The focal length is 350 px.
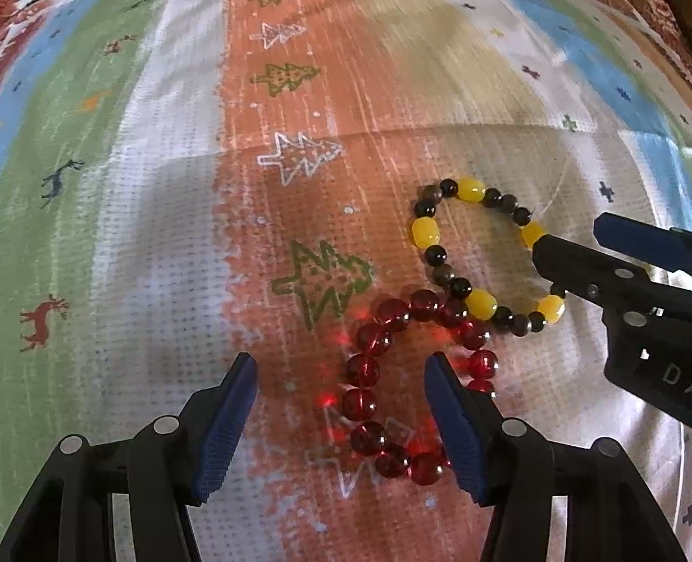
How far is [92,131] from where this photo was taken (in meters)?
0.158

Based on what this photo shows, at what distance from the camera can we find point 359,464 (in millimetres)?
117

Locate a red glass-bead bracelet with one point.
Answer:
(393, 375)

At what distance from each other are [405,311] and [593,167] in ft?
0.571

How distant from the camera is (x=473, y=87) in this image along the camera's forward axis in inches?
7.57

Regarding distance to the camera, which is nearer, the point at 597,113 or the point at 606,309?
the point at 606,309

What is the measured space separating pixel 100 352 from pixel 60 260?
56 mm

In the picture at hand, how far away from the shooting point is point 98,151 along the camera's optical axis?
0.153 metres

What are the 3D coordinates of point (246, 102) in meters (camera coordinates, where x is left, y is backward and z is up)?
(0.057, -0.175, 0.103)

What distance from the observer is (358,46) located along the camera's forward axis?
200 millimetres

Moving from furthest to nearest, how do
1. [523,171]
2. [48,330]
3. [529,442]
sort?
1. [523,171]
2. [48,330]
3. [529,442]

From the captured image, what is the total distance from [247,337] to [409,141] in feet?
0.417

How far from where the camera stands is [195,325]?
5.03 inches

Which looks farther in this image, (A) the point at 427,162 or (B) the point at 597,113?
(B) the point at 597,113

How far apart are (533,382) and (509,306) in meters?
0.037

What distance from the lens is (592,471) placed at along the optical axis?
58 millimetres

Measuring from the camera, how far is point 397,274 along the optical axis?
5.75 inches

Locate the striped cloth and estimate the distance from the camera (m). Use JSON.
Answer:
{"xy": [110, 242], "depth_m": 0.135}

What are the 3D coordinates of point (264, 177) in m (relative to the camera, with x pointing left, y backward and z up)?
(0.039, -0.157, 0.050)
